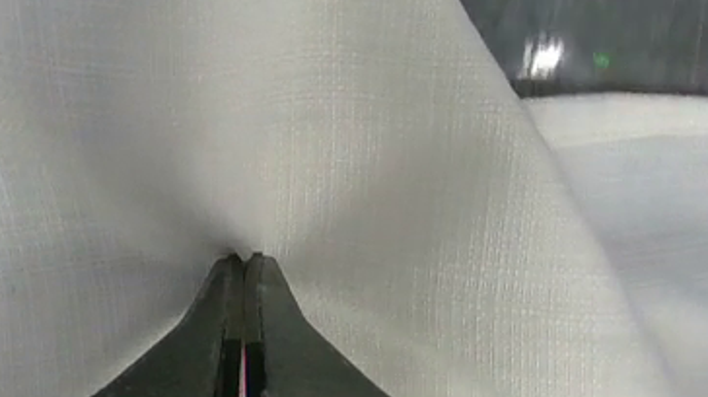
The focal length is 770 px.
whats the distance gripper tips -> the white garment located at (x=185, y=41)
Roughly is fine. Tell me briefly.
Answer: The gap is 2 in.
